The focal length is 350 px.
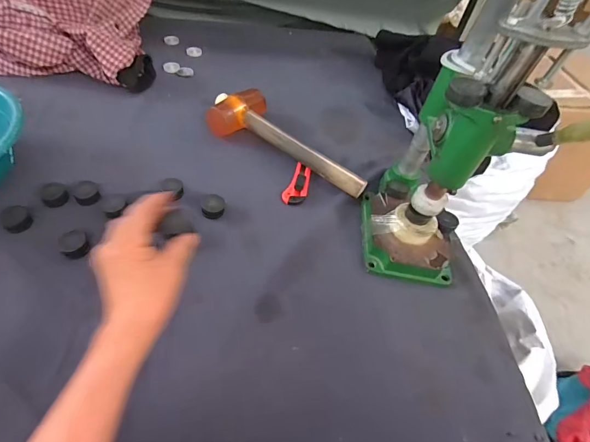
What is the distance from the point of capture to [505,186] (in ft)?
2.38

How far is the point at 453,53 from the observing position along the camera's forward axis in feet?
1.43

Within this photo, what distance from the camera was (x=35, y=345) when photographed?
34.3 cm

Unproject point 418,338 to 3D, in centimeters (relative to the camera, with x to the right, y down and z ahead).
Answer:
(14.5, 14.0, 43.5)

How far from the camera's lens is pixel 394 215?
0.50 meters

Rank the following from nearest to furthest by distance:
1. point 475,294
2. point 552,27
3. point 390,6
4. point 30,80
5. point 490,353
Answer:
point 552,27
point 490,353
point 475,294
point 30,80
point 390,6

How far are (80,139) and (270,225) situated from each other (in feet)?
1.17

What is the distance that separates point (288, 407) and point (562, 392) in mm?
762

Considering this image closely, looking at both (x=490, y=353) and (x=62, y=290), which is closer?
(x=62, y=290)

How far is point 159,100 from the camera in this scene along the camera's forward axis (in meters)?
0.66

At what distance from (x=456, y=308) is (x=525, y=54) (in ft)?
0.97

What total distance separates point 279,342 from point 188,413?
118 millimetres

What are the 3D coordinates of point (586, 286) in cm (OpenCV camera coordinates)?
(88.8, 20.3, 117.1)

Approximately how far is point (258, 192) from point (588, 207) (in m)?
1.39

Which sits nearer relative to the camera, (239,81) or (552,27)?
(552,27)

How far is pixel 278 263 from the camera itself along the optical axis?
461 mm

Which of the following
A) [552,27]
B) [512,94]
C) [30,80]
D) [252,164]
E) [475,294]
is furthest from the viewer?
[30,80]

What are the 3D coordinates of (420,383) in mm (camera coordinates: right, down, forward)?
(134, 177, 396)

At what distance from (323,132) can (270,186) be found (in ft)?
0.61

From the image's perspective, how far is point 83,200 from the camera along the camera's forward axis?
1.558 ft

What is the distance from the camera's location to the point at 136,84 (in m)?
0.66

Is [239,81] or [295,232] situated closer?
[295,232]

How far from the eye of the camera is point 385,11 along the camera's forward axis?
0.91m
